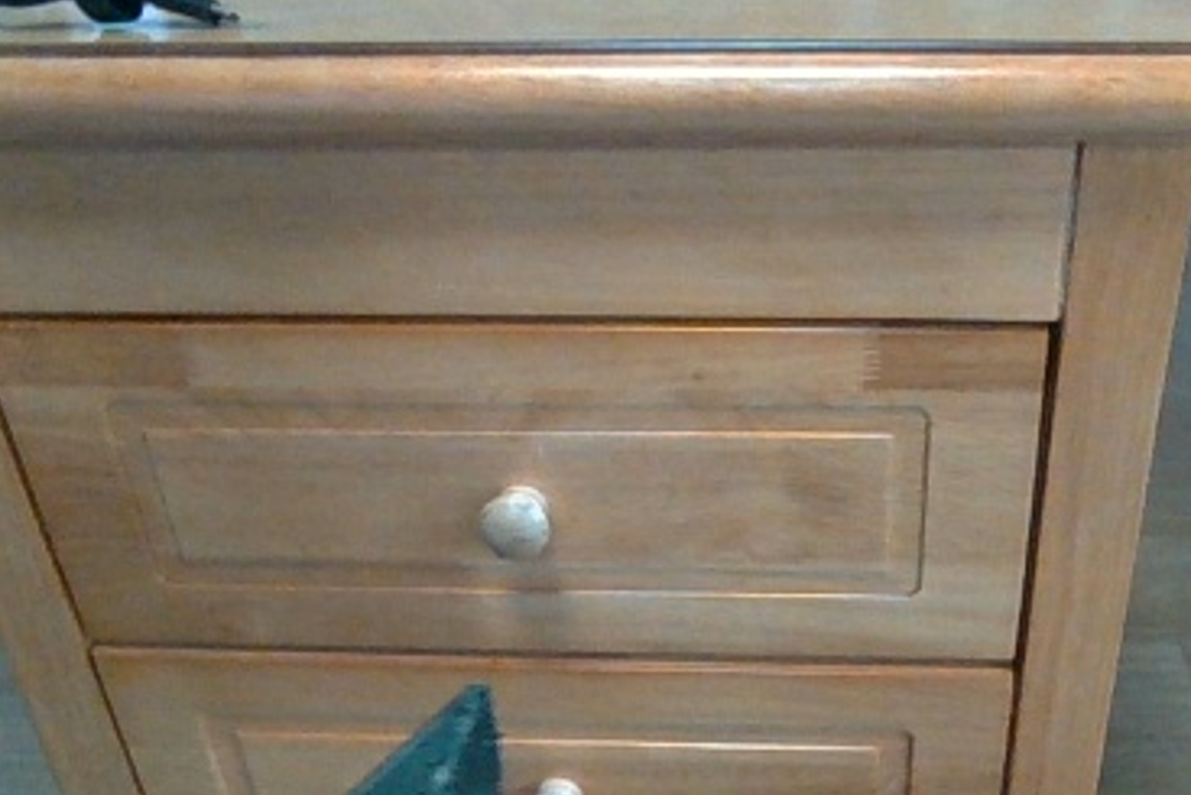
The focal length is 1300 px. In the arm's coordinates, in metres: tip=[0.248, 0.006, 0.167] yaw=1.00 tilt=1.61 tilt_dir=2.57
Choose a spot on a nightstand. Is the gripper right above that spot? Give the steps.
Nightstand: at (1124, 449)
Where the gripper would land: below the picture
Offset right in the picture ≈ 0.110 m
Offset up in the picture ≈ 0.315 m
Picture right, in the arm's axes = (cos(yaw), sin(yaw)) = (cos(1.00), sin(1.00)) = (0.540, 0.841)
Picture up, in the arm's axes = (-sin(yaw), cos(yaw)) = (-0.841, 0.540)
Move = offset right * picture right + offset up * picture up = 0.110 * (0.540, 0.841) + 0.315 * (-0.841, 0.540) = (-0.206, 0.263) m
Target = tip + move = (0.248, 0.006) + (-0.206, 0.263) = (0.042, 0.269) m
Length of the move = sqrt((-0.206)^2 + 0.263^2) = 0.334 m
Lined up (within 0.02 m)? 0.334 >= 0.02, so no
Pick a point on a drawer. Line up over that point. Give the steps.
Drawer: at (514, 485)
Where the gripper would land: below the picture
Offset right in the picture ≈ -0.106 m
Offset up in the picture ≈ 0.326 m
Picture right, in the arm's axes = (cos(yaw), sin(yaw)) = (cos(1.00), sin(1.00)) = (0.540, 0.841)
Picture up, in the arm's axes = (-sin(yaw), cos(yaw)) = (-0.841, 0.540)
Move = offset right * picture right + offset up * picture up = -0.106 * (0.540, 0.841) + 0.326 * (-0.841, 0.540) = (-0.331, 0.087) m
Target = tip + move = (0.248, 0.006) + (-0.331, 0.087) = (-0.083, 0.093) m
Length of the move = sqrt((-0.331)^2 + 0.087^2) = 0.342 m
Lined up to begin with (within 0.02 m)? 0.342 >= 0.02, so no
